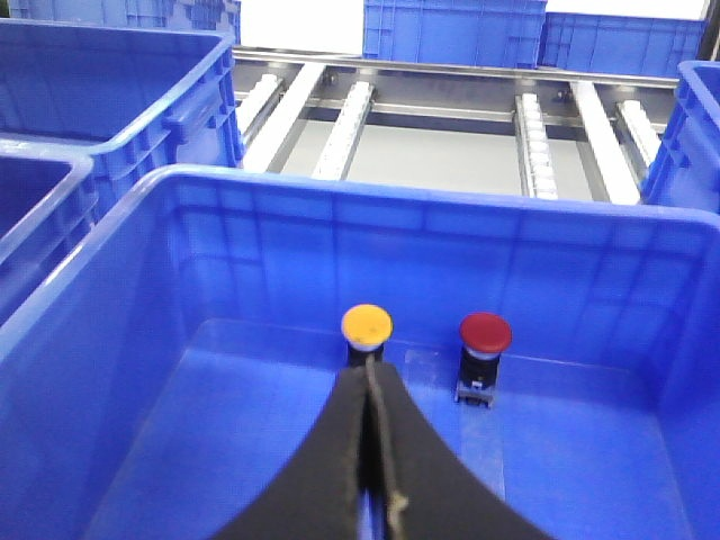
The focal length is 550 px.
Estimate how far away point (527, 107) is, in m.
0.916
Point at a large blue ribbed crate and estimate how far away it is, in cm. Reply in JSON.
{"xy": [161, 390], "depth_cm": 44.4}
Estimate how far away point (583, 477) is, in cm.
39.3
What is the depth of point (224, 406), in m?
0.438
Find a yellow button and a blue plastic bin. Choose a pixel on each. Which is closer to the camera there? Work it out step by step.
Yellow button: at (366, 323), depth ~ 40.7 cm
Blue plastic bin: at (470, 33), depth ~ 115.4 cm
Compare the depths: 40.7 < 115.4
Answer: yellow button
